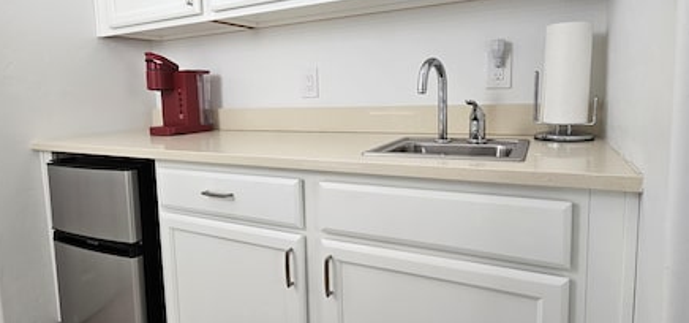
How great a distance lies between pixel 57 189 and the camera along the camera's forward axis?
57.6 inches

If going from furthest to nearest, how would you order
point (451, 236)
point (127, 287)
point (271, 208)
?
1. point (127, 287)
2. point (271, 208)
3. point (451, 236)

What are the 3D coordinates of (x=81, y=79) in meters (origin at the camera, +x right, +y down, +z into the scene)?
(-1.09, -0.34, 1.69)

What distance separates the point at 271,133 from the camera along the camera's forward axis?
65.6 inches

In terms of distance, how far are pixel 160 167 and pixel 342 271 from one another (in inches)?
25.4

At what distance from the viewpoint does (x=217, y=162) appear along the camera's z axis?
1170 millimetres

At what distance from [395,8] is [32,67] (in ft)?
4.47

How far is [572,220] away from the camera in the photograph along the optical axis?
82 centimetres

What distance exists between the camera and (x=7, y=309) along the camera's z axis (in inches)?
59.9

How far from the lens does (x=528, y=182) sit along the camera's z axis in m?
0.82

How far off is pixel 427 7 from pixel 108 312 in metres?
1.46

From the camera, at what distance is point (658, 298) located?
2.06ft

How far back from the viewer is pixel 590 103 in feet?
4.17

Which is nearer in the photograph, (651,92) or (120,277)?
(651,92)

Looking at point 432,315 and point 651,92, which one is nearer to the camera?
point 651,92

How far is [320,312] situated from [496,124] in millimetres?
794

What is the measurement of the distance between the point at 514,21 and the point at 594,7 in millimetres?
210

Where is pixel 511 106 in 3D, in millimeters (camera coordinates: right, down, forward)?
(519, -174, 1370)

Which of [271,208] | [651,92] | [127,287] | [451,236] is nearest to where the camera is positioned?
[651,92]

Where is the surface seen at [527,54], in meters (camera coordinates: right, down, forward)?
(0.56, -0.33, 1.34)

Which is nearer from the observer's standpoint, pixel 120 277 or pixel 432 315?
pixel 432 315

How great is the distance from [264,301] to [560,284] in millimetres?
724

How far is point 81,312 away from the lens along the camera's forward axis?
4.85 feet
